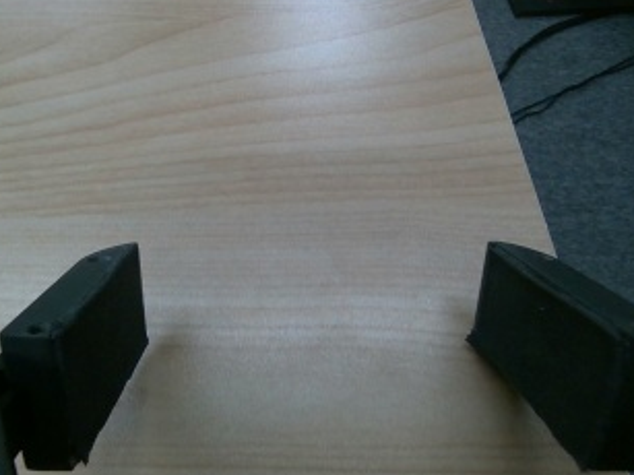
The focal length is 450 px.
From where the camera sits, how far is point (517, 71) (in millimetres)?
1073

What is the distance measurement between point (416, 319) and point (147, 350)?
0.065m

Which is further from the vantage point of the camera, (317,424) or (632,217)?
(632,217)

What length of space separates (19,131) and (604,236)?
95.9 centimetres

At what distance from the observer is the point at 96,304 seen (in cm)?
6.8

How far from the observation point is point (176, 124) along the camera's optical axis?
13.8 cm

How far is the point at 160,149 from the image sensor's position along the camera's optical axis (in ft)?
0.437

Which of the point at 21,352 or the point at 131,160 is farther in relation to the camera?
the point at 131,160

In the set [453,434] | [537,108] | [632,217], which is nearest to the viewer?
[453,434]

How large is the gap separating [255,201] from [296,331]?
0.128ft

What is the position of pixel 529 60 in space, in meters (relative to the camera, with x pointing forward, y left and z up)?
(1.088, -0.488, 0.408)

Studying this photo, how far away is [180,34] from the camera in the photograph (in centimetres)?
15.9

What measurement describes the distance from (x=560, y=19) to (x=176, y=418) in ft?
4.464

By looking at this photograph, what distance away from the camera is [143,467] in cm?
9.1

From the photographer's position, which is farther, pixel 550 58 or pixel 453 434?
pixel 550 58

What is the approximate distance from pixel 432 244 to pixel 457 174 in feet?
0.079

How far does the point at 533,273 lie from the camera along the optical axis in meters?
0.078

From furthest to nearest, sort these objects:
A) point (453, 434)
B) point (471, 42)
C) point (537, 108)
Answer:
point (537, 108)
point (471, 42)
point (453, 434)

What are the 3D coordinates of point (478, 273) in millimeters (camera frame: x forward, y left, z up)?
(115, -39, -9)

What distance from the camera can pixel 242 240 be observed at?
0.389ft

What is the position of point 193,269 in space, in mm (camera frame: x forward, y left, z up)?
(114, 32, -8)

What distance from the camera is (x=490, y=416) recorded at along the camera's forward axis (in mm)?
99

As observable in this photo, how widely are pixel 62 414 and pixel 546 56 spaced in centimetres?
125.8
